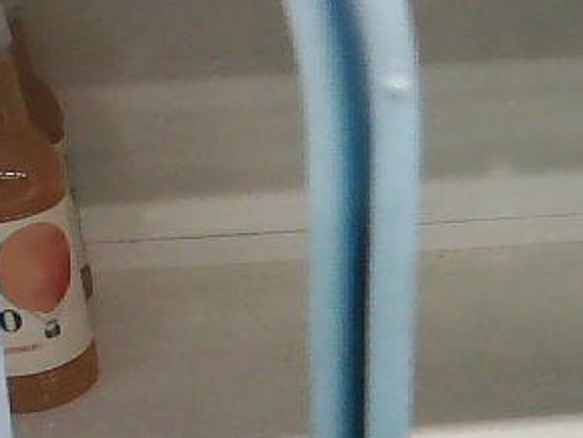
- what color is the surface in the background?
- it's a dull grayish color.
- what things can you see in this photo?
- there's a bottle of brownish-orange drink on the left with another one behind it, and a light blue bar running down the middle.
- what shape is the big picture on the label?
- it's a rounded shape that narrows toward the bottom, kind of like a balloon.
- Am I right that point (39,119) is closer to the camera than point (423,25), or not?
- Yep
- distance from camera to point (53,404)? In centimeters, please.
- ~52.9 cm
- Say which is nearer to the lens: point (139,157) or the orange drink bottle located at (35,264).
- The orange drink bottle located at (35,264)
- Where along the depth axis is point (129,302), counting from the camera? In centimeters, please.
- ~62.6 cm
